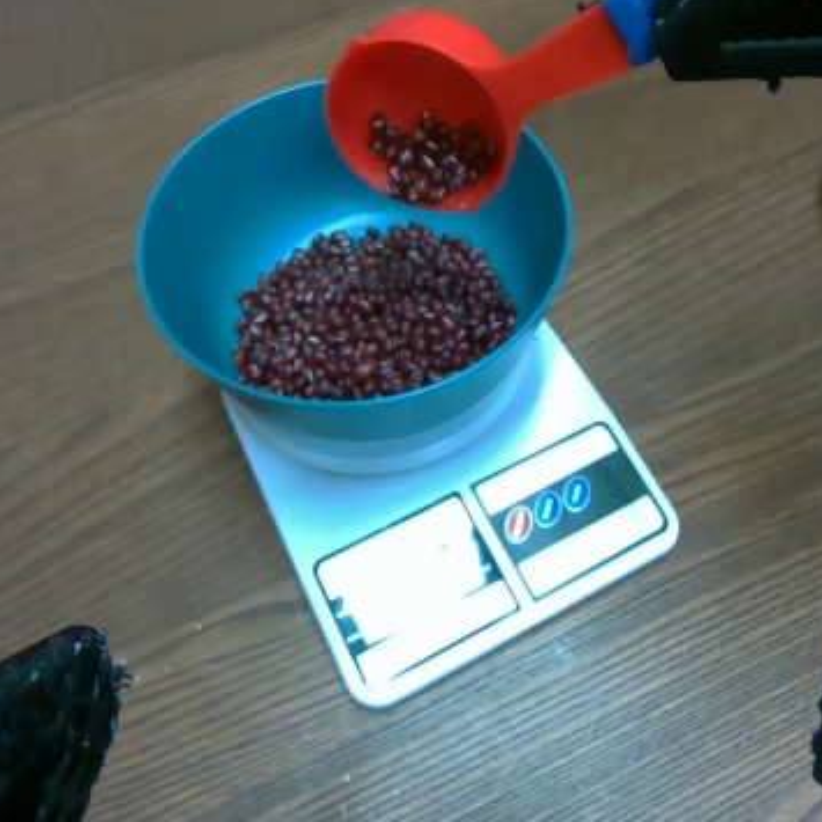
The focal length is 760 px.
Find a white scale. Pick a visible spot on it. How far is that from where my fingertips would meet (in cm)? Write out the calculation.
Where the fingertips would meet: pixel (474, 673), depth ≈ 9.5 cm
White scale: pixel (466, 524), depth ≈ 31.6 cm
Forward = object depth - fingertip depth = 31.6 - 9.5 = 22.1 cm
Right of the fingertips ≈ -0.6 cm
Down from the fingertips ≈ 1.5 cm
Straight-line distance = sqrt(forward^2 + right^2 + down^2) = sqrt(22.1^2 + (-0.6)^2 + 1.5^2) = 22.2 cm
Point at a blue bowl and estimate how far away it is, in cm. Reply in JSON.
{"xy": [260, 188], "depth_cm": 34.4}
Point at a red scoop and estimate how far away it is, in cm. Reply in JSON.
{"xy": [424, 65], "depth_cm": 23.2}
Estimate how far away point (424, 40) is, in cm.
22.5
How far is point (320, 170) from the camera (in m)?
0.35
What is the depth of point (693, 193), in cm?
43.8
